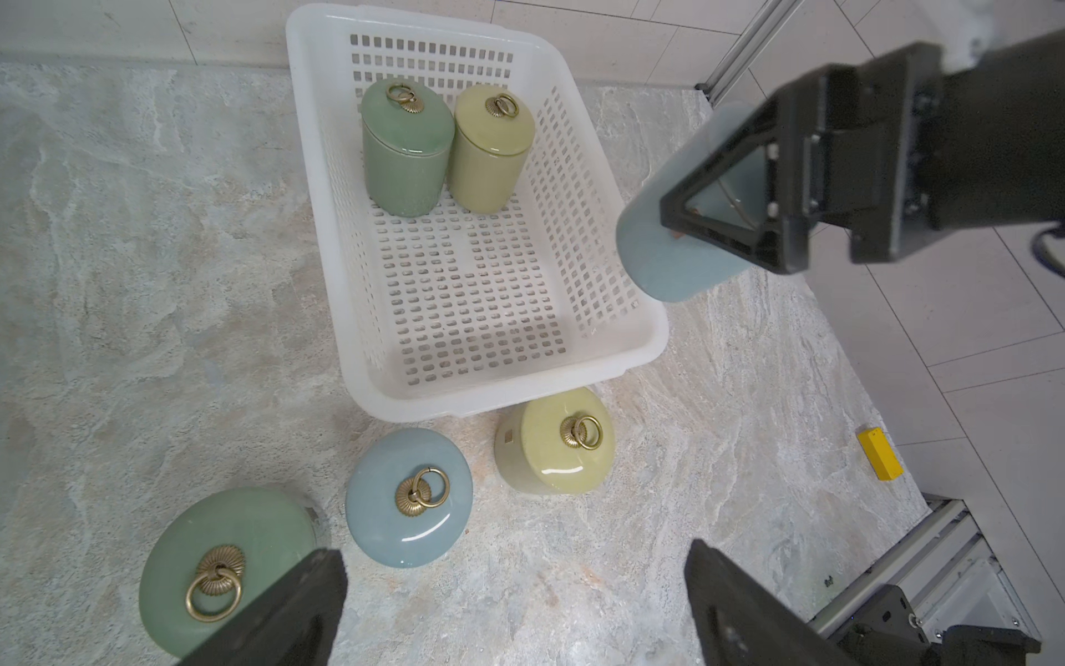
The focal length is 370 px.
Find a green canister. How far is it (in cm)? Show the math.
Pixel: (408, 123)
Opposite edges: (362, 149), (451, 145)
Size in the image = √((451 − 362)² + (149 − 145)²) = 89 px
Actual size ≈ 7.7 cm
Depth = focal length × actual size / size in the image = 370 × 7.7 / 89 = 32.0 cm
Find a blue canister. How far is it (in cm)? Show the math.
Pixel: (408, 505)
Opposite edges: (346, 498), (472, 498)
Size in the image = 472 − 346 = 126 px
Actual size ≈ 7.6 cm
Depth = focal length × actual size / size in the image = 370 × 7.6 / 126 = 22.3 cm
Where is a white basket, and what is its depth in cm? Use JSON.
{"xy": [486, 311], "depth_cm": 38.3}
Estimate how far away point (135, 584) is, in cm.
24.3
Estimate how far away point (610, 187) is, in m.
0.356
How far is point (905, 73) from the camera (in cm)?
13.4
